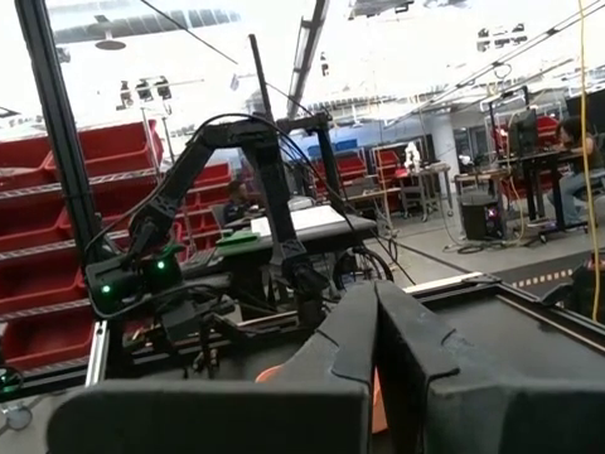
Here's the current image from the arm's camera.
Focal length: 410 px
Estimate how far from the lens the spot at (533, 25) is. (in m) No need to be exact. 4.3 meters.
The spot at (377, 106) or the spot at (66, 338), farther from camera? The spot at (377, 106).
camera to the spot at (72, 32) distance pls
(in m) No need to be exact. 3.1 meters.
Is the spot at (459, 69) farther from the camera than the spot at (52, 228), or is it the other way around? The spot at (459, 69).
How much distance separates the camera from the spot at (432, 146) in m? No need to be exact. 4.9 meters.
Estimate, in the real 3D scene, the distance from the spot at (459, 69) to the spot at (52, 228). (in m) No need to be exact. 4.3 meters.
